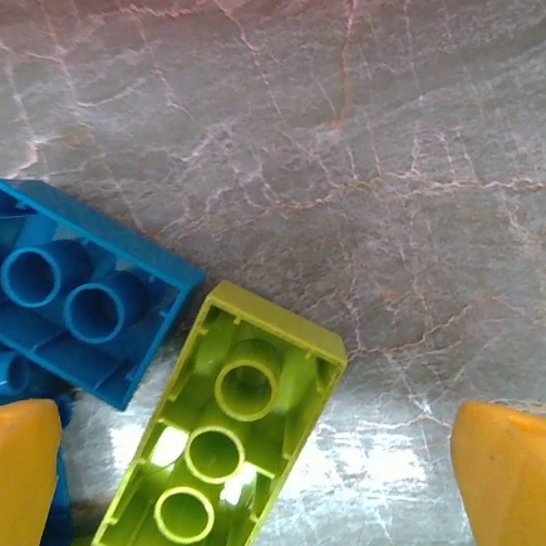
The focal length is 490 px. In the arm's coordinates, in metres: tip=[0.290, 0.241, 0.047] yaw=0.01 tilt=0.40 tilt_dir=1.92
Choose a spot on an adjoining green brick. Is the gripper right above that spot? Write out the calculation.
Adjoining green brick: at (239, 446)
Going straight down, the gripper lands at: (265, 402)
Error right in the image ~ -0.005 m
Error up in the image ~ -0.009 m
Image right, in the arm's axes = (cos(yaw), sin(yaw)) = (cos(0.01), sin(0.01)) = (1.000, 0.010)
Image up, in the arm's axes = (-sin(yaw), cos(yaw)) = (-0.010, 1.000)
Move = error right * image right + error up * image up = -0.005 * (1.000, 0.010) + (-0.009) * (-0.010, 1.000) = (-0.005, -0.009) m
New position = tip + move = (0.290, 0.241) + (-0.005, -0.009) = (0.285, 0.232) m
Length of the move = sqrt((-0.005)**2 + (-0.009)**2) = 0.010 m
Lined up (within 0.02 m)? 0.010 < 0.02, so yes
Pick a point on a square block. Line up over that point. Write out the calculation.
Square block: at (57, 281)
Going straight down, the gripper lands at: (265, 402)
Error right in the image ~ -0.044 m
Error up in the image ~ 0.026 m
Image right, in the arm's axes = (cos(yaw), sin(yaw)) = (cos(0.01), sin(0.01)) = (1.000, 0.010)
Image up, in the arm's axes = (-sin(yaw), cos(yaw)) = (-0.010, 1.000)
Move = error right * image right + error up * image up = -0.044 * (1.000, 0.010) + 0.026 * (-0.010, 1.000) = (-0.044, 0.026) m
New position = tip + move = (0.290, 0.241) + (-0.044, 0.026) = (0.246, 0.267) m
Length of the move = sqrt((-0.044)**2 + 0.026**2) = 0.051 m
Already lined up (within 0.02 m)? 0.051 >= 0.02, so no
